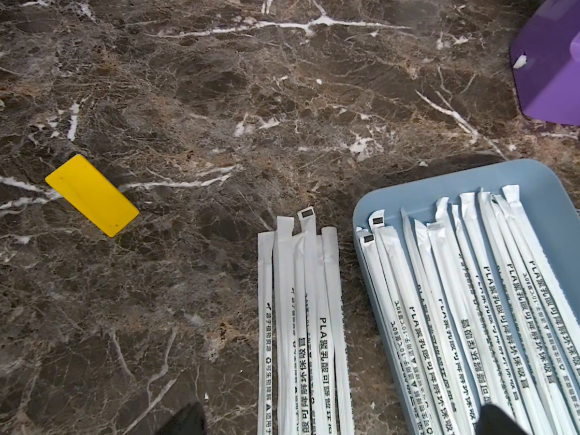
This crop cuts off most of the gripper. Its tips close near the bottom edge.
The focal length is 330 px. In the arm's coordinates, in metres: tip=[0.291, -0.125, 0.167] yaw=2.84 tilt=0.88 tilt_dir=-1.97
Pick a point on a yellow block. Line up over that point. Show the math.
Yellow block: at (75, 180)
Where the gripper would land: (308, 397)
Offset right in the picture ≈ -0.179 m
Offset up in the picture ≈ 0.139 m
Picture right, in the arm's axes = (cos(yaw), sin(yaw)) = (cos(2.84), sin(2.84)) = (-0.955, 0.297)
Picture up, in the arm's axes = (-sin(yaw), cos(yaw)) = (-0.297, -0.955)
Move = offset right × picture right + offset up × picture up = -0.179 × (-0.955, 0.297) + 0.139 × (-0.297, -0.955) = (0.130, -0.186) m
New position = tip + move = (0.291, -0.125) + (0.130, -0.186) = (0.421, -0.311) m
Distance to move = √(0.130² + (-0.186)²) = 0.227 m
Lined up before the move (within 0.02 m)? 0.227 ≥ 0.02, so no
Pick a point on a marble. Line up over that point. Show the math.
Marble: at (265, 87)
Where the gripper would land: (308, 397)
Offset right in the picture ≈ -0.052 m
Offset up in the picture ≈ 0.268 m
Picture right, in the arm's axes = (cos(yaw), sin(yaw)) = (cos(2.84), sin(2.84)) = (-0.955, 0.297)
Picture up, in the arm's axes = (-sin(yaw), cos(yaw)) = (-0.297, -0.955)
Move = offset right × picture right + offset up × picture up = -0.052 × (-0.955, 0.297) + 0.268 × (-0.297, -0.955) = (-0.030, -0.271) m
New position = tip + move = (0.291, -0.125) + (-0.030, -0.271) = (0.261, -0.396) m
Distance to move = √((-0.030)² + (-0.271)²) = 0.273 m
Lined up before the move (within 0.02 m)? 0.273 ≥ 0.02, so no
